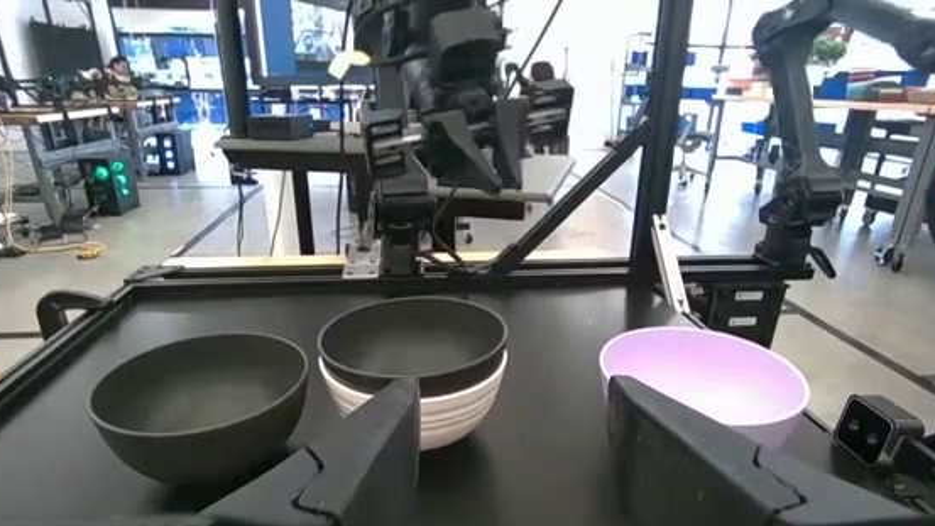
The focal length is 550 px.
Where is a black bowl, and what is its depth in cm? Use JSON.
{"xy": [196, 406], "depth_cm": 45.7}
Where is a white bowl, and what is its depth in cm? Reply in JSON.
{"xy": [452, 413], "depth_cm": 39.9}
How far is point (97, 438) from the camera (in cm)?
46.1
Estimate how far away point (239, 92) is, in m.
1.259
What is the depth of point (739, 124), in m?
5.034
